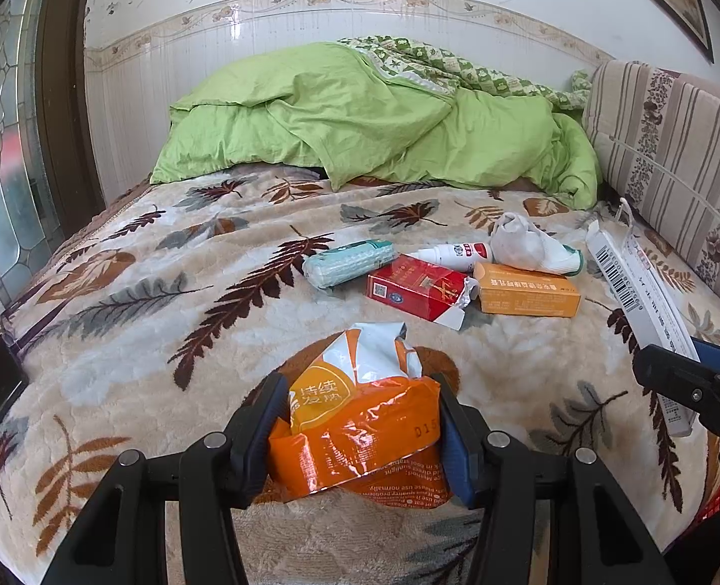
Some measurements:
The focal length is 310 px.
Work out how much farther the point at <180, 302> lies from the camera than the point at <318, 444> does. about 17.7 cm
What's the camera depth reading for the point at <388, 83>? about 56.2 cm
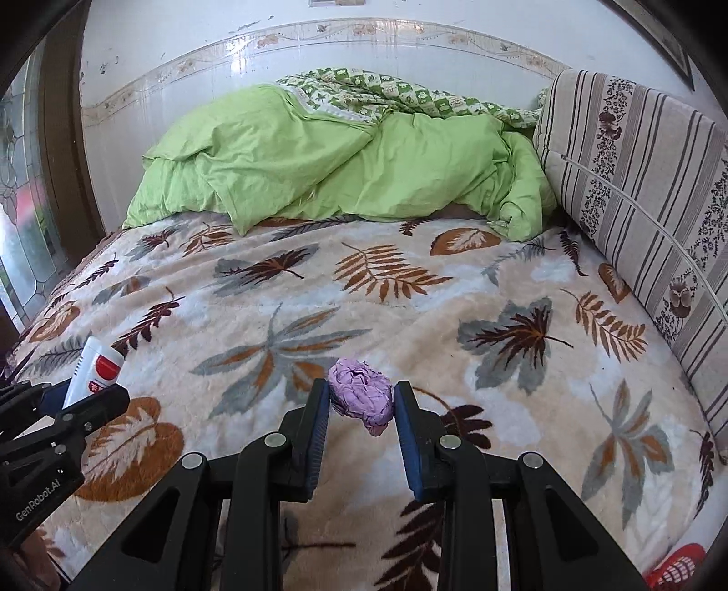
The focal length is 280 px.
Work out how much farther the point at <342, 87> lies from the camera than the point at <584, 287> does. about 23.4 cm
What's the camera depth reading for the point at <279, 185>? about 48.2 cm
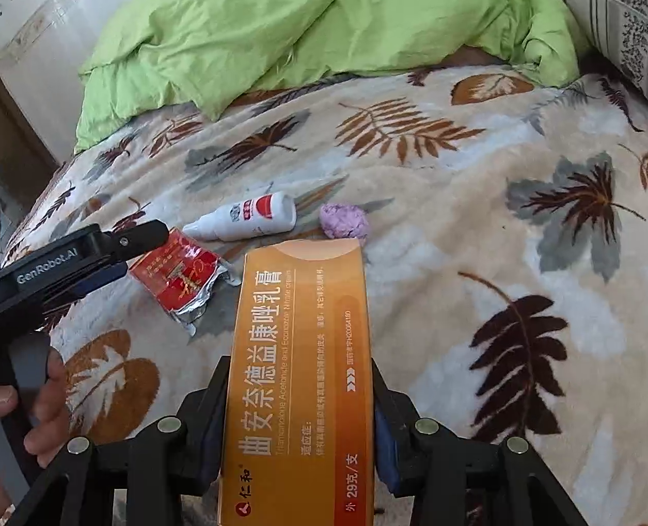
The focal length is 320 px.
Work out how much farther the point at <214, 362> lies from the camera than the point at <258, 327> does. about 7.3 cm
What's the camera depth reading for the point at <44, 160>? about 76.2 cm
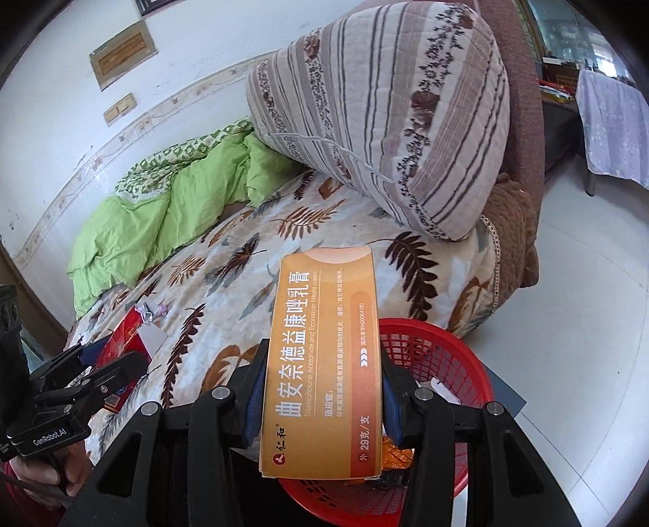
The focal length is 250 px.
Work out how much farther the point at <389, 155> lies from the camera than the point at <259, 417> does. about 18.1 cm
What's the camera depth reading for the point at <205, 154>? about 81.6 cm
